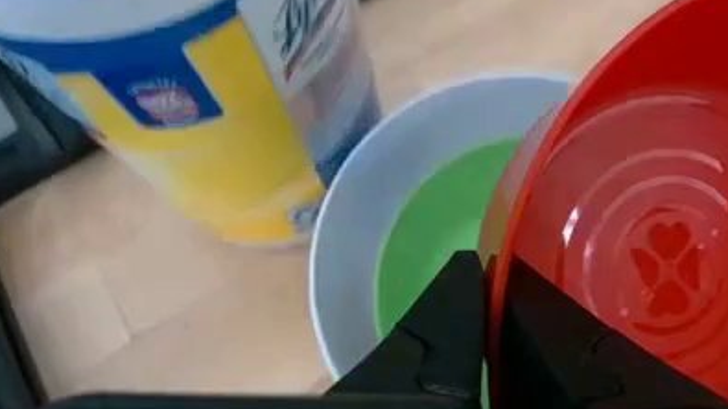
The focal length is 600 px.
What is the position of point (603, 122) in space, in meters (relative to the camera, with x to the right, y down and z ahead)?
(0.054, -0.018, 0.128)

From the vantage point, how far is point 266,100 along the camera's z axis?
0.175 metres

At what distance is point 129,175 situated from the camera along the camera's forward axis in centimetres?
30.8

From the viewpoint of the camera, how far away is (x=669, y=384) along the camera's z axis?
59mm

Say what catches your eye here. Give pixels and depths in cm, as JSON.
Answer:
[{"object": "green bowl", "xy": [439, 212], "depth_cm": 23.9}]

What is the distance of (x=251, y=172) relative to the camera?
206mm

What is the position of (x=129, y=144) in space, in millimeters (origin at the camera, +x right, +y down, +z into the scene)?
(-69, -18, 185)

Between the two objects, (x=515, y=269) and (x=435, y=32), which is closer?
(x=515, y=269)

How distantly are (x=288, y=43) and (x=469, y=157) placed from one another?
10.7 centimetres

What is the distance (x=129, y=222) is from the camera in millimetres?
298

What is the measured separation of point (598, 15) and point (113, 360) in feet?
0.967

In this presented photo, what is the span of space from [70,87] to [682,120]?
0.149 metres

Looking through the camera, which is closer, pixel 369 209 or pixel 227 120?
pixel 227 120

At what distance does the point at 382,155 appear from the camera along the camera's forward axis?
23.5 cm

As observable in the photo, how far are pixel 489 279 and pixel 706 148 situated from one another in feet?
0.252

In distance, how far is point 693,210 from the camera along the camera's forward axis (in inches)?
5.24

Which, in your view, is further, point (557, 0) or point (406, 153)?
point (557, 0)

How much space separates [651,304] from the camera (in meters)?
0.136
